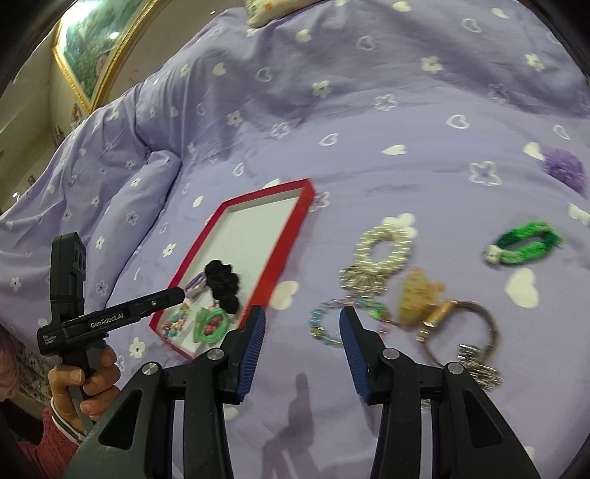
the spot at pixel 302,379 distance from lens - 0.171 meters.
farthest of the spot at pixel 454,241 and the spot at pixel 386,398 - The spot at pixel 454,241.
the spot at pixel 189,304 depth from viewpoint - 0.325 meters.
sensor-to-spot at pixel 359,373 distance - 0.076 meters.
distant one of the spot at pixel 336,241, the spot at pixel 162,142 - The spot at pixel 162,142.
